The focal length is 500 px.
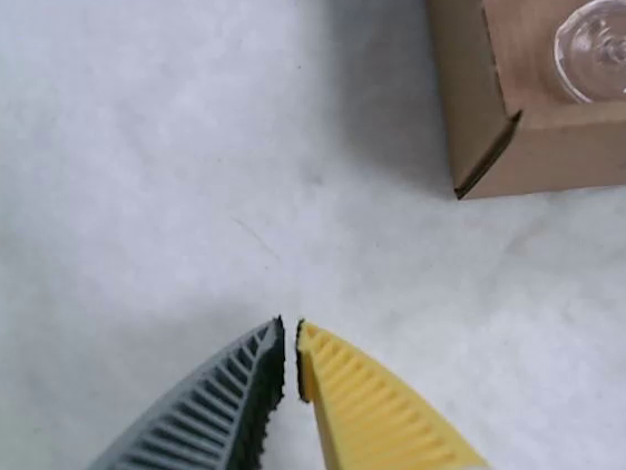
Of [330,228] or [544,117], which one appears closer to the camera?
[544,117]

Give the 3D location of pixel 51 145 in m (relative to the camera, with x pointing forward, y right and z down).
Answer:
(0.203, -0.104, -0.036)

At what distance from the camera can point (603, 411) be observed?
167 millimetres

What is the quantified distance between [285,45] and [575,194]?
126mm

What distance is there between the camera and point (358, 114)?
0.196 metres

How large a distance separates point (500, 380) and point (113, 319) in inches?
5.51

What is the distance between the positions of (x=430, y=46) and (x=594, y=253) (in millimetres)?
101

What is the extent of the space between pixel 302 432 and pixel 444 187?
10.3 cm

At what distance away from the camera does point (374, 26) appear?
0.668ft

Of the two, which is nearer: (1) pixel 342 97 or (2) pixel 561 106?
(2) pixel 561 106

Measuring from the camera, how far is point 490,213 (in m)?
0.183

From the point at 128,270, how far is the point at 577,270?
0.537ft

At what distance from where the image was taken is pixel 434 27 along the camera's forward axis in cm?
19.3

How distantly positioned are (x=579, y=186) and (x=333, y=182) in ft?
0.286

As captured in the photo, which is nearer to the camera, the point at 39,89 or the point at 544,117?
the point at 544,117

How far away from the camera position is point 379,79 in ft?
0.651

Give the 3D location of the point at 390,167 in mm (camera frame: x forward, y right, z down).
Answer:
(191, 29, -26)

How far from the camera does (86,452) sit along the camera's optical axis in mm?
177

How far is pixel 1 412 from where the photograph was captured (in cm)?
18.1

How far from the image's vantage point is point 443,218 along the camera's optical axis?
0.185m

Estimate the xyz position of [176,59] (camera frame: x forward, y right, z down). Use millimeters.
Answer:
(207, -56, -71)
